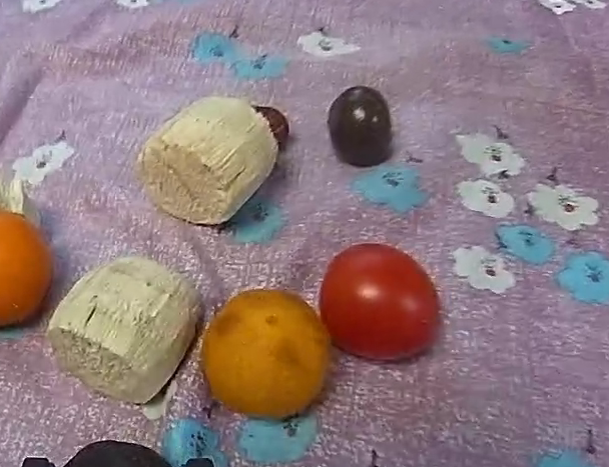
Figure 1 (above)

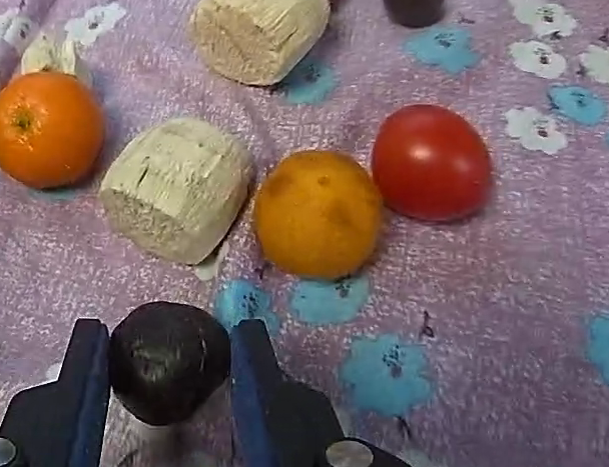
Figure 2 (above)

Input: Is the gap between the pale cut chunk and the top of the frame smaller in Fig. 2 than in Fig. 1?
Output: yes
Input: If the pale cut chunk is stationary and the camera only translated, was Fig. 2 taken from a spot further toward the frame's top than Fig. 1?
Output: no
